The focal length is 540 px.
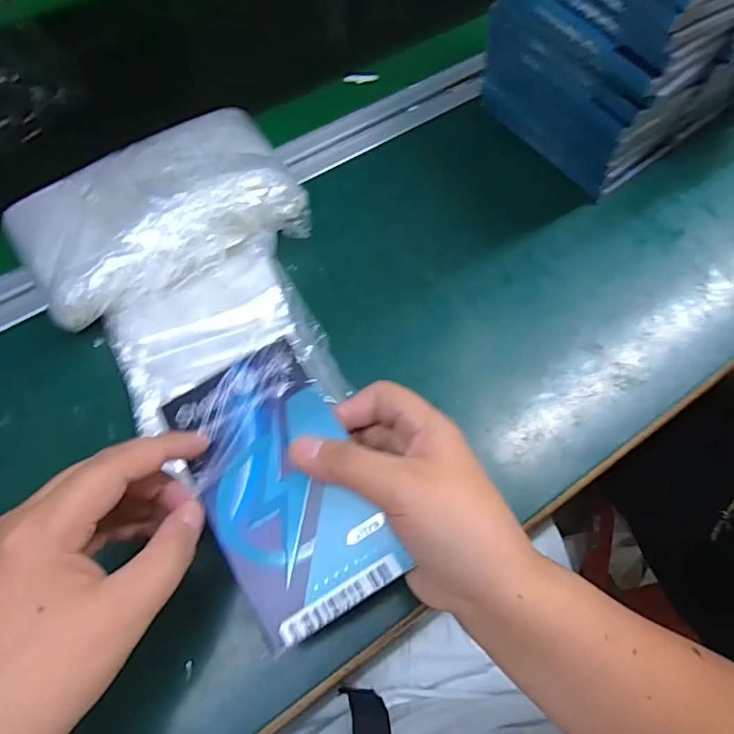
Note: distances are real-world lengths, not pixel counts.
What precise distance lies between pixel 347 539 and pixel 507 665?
0.09 m

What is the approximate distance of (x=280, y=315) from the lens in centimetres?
36.8

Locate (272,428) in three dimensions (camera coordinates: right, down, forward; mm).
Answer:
(-48, 31, 272)

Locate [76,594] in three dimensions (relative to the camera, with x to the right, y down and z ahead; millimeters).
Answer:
(-108, 85, 201)

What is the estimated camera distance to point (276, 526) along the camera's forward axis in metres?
0.26

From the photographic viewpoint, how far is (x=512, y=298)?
38.4 centimetres

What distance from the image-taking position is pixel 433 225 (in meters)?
0.41

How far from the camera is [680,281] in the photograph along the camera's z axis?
399 mm

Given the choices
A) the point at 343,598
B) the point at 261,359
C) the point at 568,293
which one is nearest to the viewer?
the point at 343,598

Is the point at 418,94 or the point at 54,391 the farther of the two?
the point at 418,94

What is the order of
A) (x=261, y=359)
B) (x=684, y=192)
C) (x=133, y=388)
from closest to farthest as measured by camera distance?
1. (x=261, y=359)
2. (x=133, y=388)
3. (x=684, y=192)

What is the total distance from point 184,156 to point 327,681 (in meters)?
0.34

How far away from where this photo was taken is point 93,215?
344mm

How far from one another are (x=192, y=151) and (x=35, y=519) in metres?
0.27

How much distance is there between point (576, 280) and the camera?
39.4 cm

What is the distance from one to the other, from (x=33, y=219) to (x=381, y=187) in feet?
0.79

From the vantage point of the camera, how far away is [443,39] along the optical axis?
49.1 centimetres

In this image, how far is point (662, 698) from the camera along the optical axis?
237 mm

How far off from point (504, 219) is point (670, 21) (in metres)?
0.15

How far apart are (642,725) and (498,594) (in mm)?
91

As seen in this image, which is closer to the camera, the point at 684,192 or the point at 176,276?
the point at 176,276

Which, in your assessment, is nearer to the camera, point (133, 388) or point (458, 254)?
point (133, 388)

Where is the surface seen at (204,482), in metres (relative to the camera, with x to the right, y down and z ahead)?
(-0.080, 0.057, 0.266)
